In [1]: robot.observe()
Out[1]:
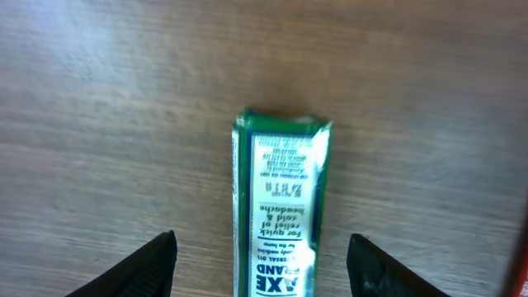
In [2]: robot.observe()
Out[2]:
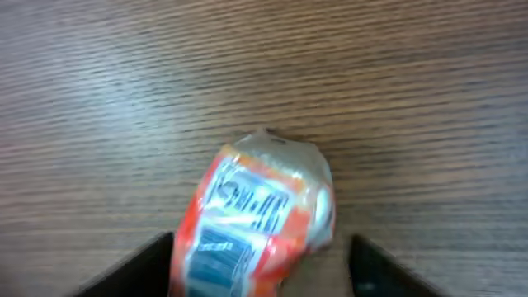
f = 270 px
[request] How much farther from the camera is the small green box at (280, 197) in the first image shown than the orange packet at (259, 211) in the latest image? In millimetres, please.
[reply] 38mm
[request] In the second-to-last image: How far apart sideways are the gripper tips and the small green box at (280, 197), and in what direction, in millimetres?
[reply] right by 7mm
